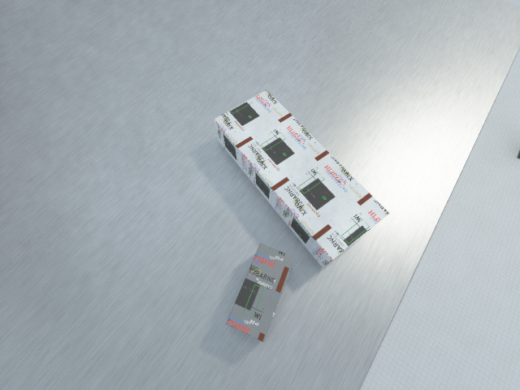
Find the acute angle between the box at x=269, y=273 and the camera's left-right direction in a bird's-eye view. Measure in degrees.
About 67°

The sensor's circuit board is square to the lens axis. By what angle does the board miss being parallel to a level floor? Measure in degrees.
About 24°

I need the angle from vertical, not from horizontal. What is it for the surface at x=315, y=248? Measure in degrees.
About 0°

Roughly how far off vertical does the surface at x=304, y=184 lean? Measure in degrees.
About 90°

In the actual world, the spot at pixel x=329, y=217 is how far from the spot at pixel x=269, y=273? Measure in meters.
About 0.10 m

